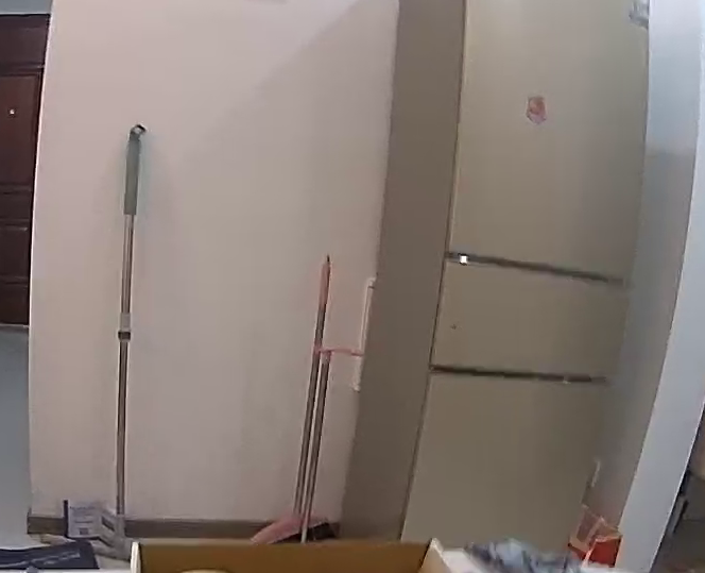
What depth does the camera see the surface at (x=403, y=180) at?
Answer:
Looks like 168 centimeters.
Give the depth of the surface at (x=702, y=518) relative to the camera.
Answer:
About 250 centimeters from the camera.
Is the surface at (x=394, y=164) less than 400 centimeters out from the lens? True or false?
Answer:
true
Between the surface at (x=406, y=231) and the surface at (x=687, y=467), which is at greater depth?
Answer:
Probably the surface at (x=687, y=467).
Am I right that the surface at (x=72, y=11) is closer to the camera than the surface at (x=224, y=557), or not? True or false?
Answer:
false
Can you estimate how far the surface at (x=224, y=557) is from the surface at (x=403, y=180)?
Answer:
About 134 centimeters.
